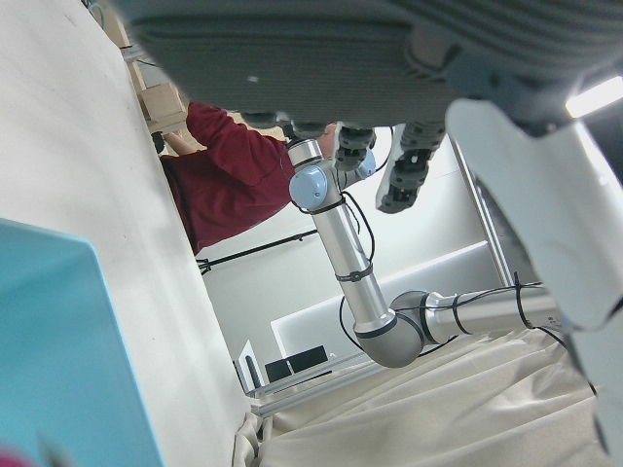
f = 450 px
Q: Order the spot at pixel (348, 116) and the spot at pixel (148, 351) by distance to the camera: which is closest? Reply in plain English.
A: The spot at pixel (348, 116) is nearer the lens.
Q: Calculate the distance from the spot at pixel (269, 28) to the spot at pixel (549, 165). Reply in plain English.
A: Just about 2.1 in.
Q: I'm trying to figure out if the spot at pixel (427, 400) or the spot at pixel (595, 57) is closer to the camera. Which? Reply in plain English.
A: The spot at pixel (595, 57) is nearer the lens.
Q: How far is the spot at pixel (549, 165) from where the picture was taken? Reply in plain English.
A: 2.9 in or so.
